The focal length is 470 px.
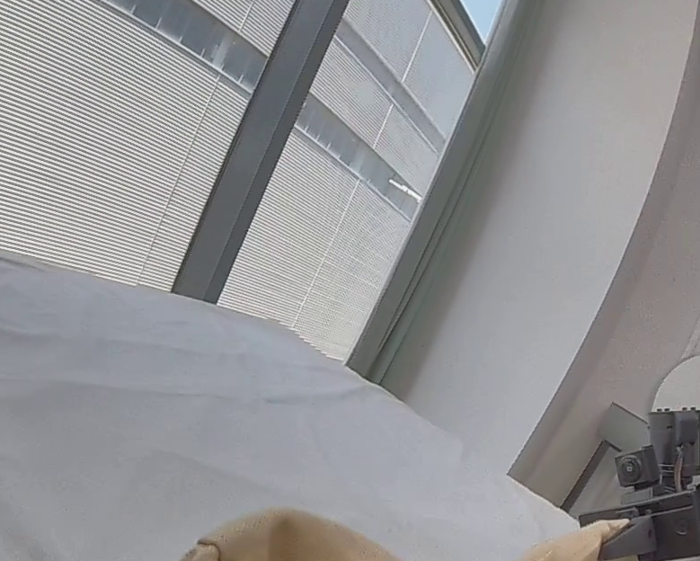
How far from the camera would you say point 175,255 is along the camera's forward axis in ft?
4.878

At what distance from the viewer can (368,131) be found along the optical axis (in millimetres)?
1909

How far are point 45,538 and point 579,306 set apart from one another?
215.6 cm

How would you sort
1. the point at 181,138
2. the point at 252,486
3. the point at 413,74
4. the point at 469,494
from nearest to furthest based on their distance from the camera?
the point at 252,486 < the point at 469,494 < the point at 181,138 < the point at 413,74

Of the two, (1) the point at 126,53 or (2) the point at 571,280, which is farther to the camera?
(2) the point at 571,280

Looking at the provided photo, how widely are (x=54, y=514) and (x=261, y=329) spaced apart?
3.855 ft

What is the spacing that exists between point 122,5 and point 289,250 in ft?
3.242

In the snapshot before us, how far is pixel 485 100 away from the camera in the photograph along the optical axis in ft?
7.388

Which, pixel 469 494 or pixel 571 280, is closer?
pixel 469 494

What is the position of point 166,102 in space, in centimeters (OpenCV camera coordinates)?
(-50.5, -54.4, 129.7)

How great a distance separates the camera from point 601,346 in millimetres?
2343

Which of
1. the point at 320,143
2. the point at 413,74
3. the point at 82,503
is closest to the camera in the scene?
the point at 82,503

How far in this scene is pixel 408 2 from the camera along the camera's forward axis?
1916 mm

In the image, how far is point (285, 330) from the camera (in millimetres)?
1651

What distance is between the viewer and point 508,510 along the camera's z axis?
2.667ft

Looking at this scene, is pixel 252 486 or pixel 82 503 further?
pixel 252 486

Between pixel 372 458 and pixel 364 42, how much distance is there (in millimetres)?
1568

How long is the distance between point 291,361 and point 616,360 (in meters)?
2.087

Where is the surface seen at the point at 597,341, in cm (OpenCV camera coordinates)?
(118.6, 23.7, 220.0)

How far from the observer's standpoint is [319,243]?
187.6 centimetres

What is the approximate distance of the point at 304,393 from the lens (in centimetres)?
90.8

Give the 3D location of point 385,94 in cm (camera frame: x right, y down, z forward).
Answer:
(16.6, -74.9, 193.5)

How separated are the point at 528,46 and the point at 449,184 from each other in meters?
0.950
